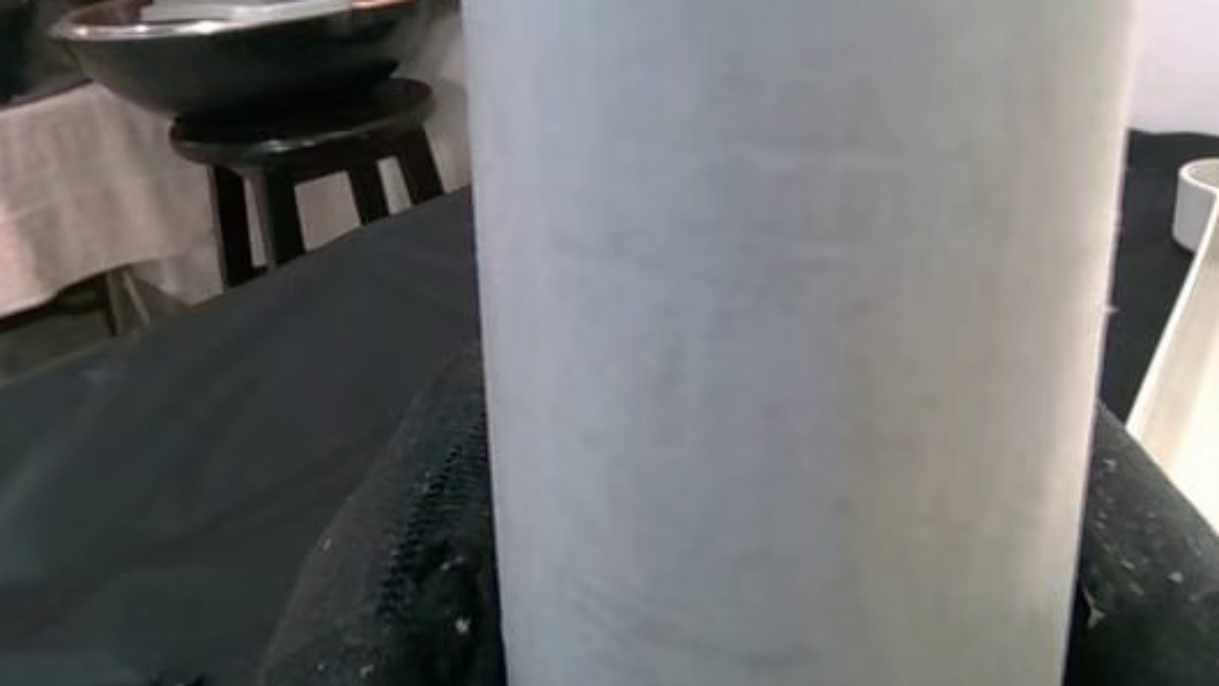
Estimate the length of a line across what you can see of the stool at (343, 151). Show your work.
Physical size ≈ 20.3 cm
Edge pixels: (212, 201), (423, 121)
Size in pixels = √((423 - 212)² + (201 - 121)²) = 226 px
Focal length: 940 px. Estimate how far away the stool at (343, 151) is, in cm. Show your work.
Depth = focal length × physical size / size in pixels = 940 × 20.3 / 226 = 84.4 cm
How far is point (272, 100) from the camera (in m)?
0.834
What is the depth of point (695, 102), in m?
0.050
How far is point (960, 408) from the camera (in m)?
0.054
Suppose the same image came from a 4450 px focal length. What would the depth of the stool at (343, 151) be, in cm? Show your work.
Depth = focal length × physical size / size in pixels = 4450 × 20.3 / 226 = 399.7 cm
